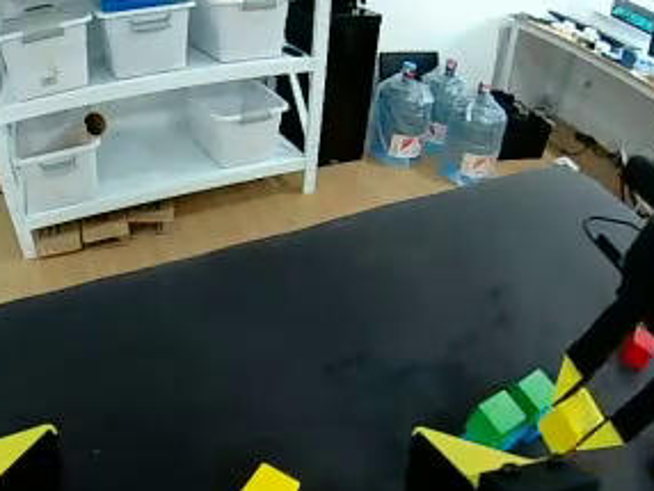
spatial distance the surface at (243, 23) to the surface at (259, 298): 1.27 m
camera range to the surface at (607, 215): 0.71 m
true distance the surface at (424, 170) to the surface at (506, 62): 0.98 m
